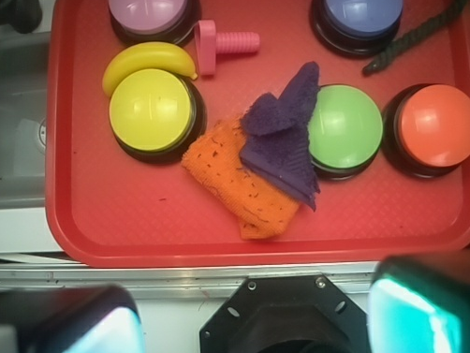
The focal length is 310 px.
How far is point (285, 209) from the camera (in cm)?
25.5
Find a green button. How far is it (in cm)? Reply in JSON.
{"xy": [345, 124], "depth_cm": 25.1}
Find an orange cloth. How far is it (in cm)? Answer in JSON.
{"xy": [264, 209], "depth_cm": 25.0}
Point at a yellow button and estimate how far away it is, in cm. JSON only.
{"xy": [150, 103], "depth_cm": 25.0}
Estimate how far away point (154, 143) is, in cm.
25.4
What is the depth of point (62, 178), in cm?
27.5
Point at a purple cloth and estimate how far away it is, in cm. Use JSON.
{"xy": [274, 153], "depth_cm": 25.3}
